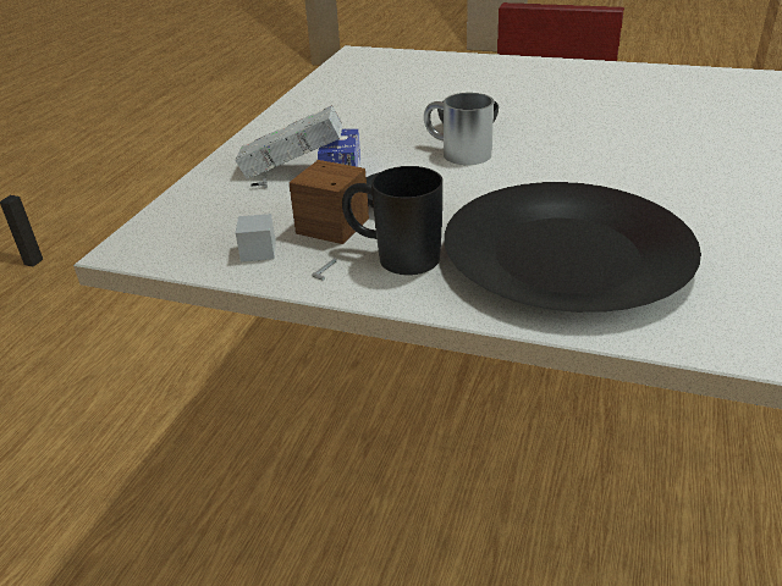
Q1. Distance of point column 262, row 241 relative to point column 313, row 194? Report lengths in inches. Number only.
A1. 3.0

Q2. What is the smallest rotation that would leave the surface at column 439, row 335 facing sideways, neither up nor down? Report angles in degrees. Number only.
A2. 0

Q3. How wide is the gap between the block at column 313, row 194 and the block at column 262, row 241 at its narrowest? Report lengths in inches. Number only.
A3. 1.1

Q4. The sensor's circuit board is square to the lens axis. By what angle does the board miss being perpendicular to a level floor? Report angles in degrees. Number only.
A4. 35

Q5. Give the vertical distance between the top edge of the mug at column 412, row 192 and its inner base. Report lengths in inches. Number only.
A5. 3.6

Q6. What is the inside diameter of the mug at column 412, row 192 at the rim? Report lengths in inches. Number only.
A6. 2.7

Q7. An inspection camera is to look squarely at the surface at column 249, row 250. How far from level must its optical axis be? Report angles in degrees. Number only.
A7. 0

